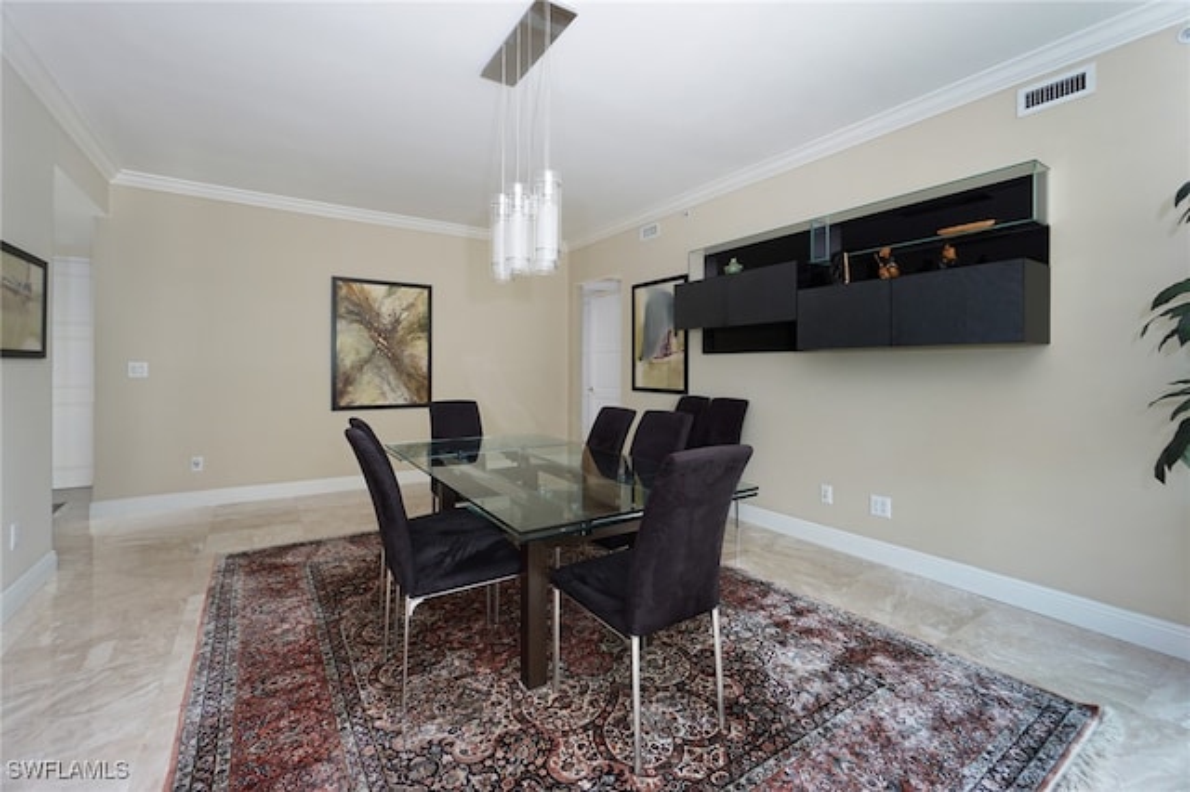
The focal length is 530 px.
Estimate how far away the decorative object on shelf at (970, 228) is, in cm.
275.6
